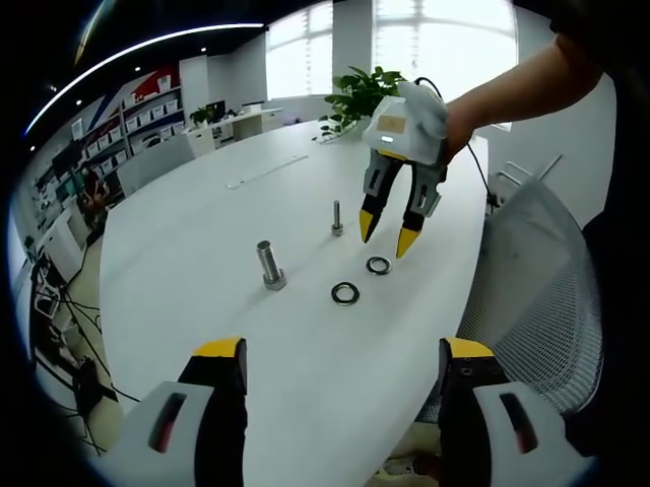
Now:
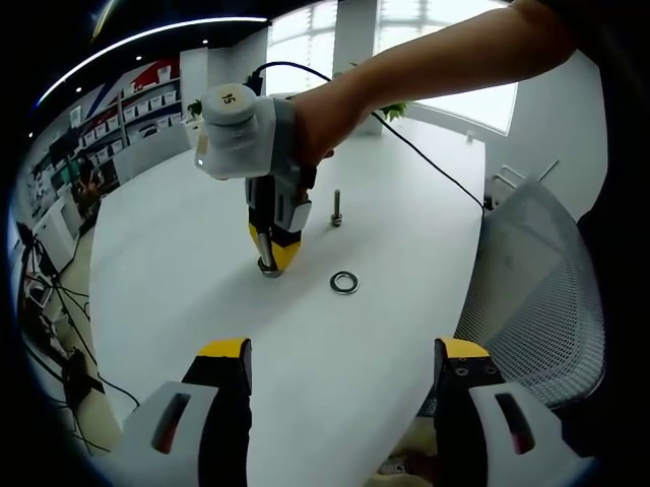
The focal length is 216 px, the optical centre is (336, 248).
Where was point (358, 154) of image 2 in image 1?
[359, 159]
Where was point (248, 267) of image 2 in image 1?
[253, 279]
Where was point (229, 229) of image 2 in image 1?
[233, 242]
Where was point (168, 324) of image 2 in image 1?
[177, 336]
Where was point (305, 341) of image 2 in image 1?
[307, 351]
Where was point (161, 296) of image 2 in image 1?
[170, 309]
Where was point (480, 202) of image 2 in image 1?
[483, 205]
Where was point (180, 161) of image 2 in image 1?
[186, 170]
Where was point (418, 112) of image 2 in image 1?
hidden
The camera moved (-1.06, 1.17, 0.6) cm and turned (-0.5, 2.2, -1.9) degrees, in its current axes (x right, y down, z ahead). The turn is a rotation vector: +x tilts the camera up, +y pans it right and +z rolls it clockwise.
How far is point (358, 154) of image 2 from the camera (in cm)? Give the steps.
Same point in image 1: (359, 159)
Lens distortion: too large to triangulate
Depth by eye ≈ 65.9 cm
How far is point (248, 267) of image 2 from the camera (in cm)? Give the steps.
Same point in image 1: (253, 279)
Lens distortion: small
Corrected for the turn = (253, 279) rotated by (0.5, -2.2, 1.9) degrees = (242, 275)
Parallax in y = 275 - 267 = 8 px, too small to triangulate
Depth by eye ≈ 27.4 cm
